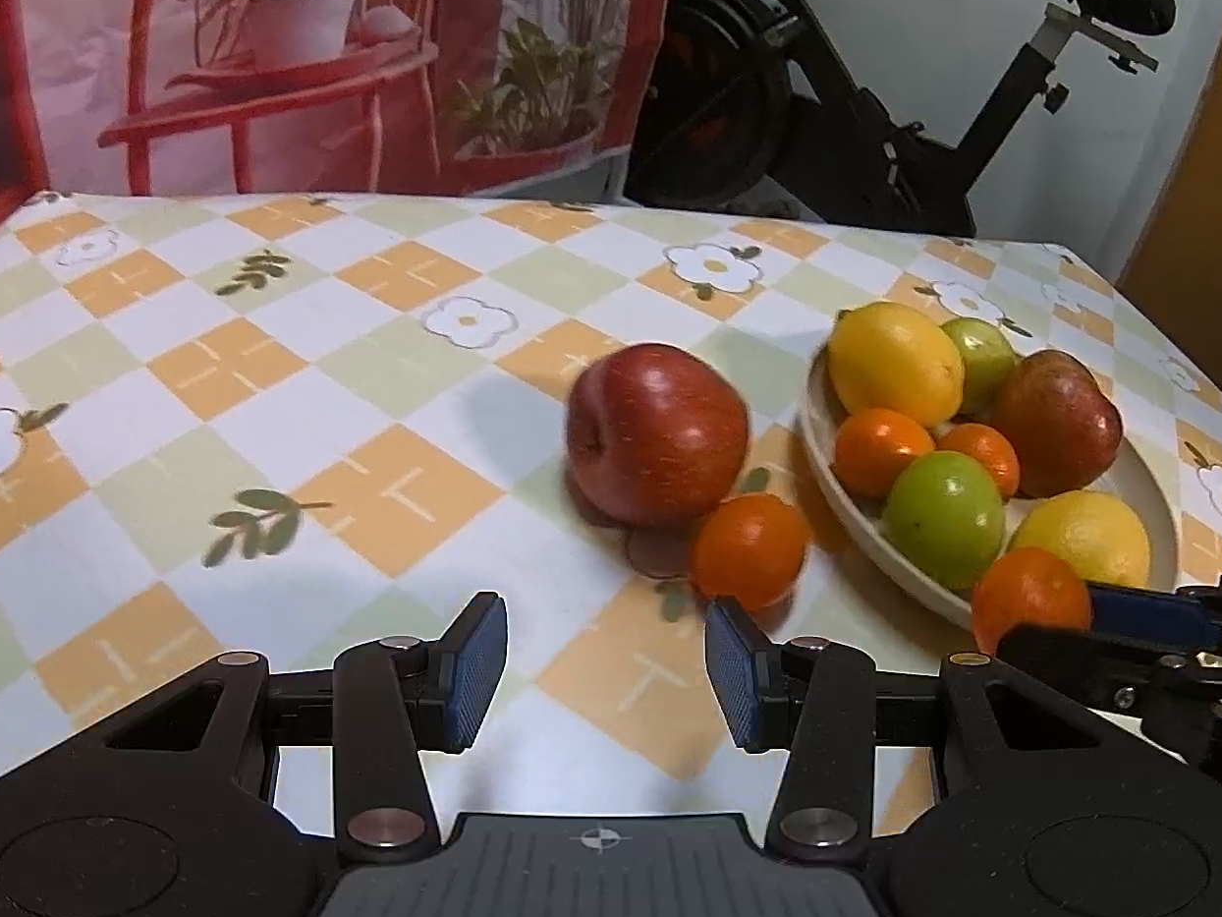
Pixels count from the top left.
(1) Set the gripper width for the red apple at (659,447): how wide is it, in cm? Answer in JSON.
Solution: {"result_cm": 6.2}
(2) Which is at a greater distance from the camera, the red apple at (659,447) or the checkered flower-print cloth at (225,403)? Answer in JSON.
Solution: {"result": "checkered flower-print cloth"}
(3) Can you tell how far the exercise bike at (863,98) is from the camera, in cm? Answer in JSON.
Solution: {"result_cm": 95.6}
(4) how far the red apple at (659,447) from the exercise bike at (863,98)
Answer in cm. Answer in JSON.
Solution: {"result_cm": 96.6}
